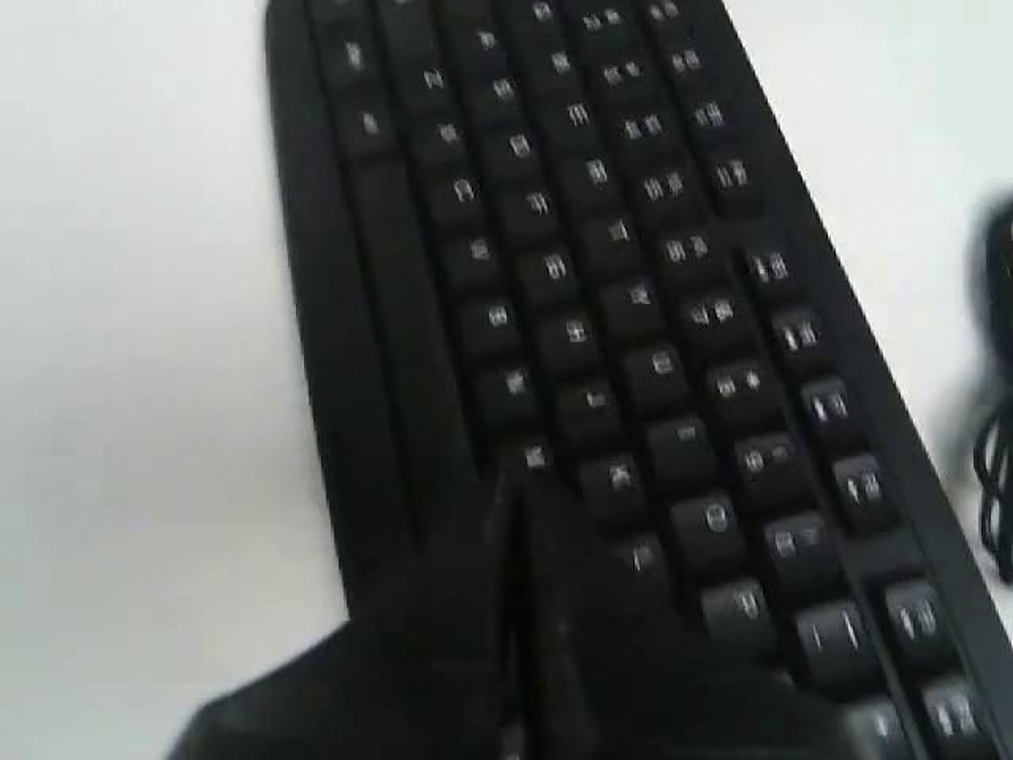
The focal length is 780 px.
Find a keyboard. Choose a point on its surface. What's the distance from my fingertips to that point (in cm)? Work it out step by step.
Where the fingertips would meet: pixel (515, 568), depth ≈ 12.0 cm
Keyboard: pixel (567, 269), depth ≈ 20.8 cm
Forward = object depth − fingertip depth = 20.8 − 12.0 = 8.8 cm
Right of the fingertips ≈ 1.5 cm
Down from the fingertips ≈ -5.5 cm
Straight-line distance = √(forward² + right² + down²) = √(8.8² + 1.5² + (-5.5)²) = 10.5 cm
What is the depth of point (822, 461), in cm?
18.7
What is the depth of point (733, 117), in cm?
22.3
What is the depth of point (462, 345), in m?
0.203
